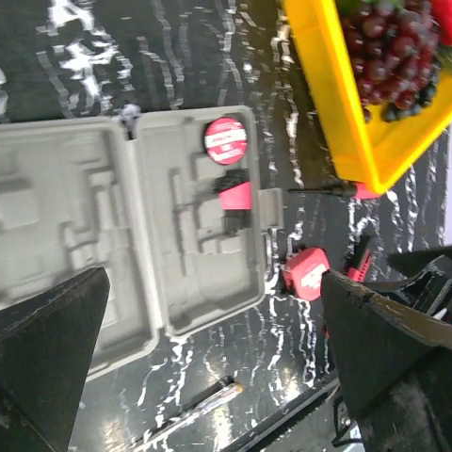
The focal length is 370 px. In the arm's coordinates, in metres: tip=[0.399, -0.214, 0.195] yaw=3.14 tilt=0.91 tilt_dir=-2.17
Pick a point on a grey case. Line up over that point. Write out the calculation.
Grey case: pixel (52, 198)
Where the gripper would land: (84, 225)
Offset right in the picture: about -0.023 m
Offset up in the picture: about 0.022 m
Picture right, in the arm's axes = (cos(yaw), sin(yaw)) = (cos(3.14), sin(3.14)) = (-1.000, 0.002)
Picture up, in the arm's axes = (-sin(yaw), cos(yaw)) = (-0.002, -1.000)
Move = offset right * picture right + offset up * picture up = -0.023 * (-1.000, 0.002) + 0.022 * (-0.002, -1.000) = (0.023, -0.022) m
Target = tip + move = (0.399, -0.214) + (0.023, -0.022) = (0.422, -0.236) m
Distance to move = sqrt(0.023^2 + (-0.022)^2) = 0.032 m
Lined up already (within 0.02 m)? 0.032 >= 0.02, so no
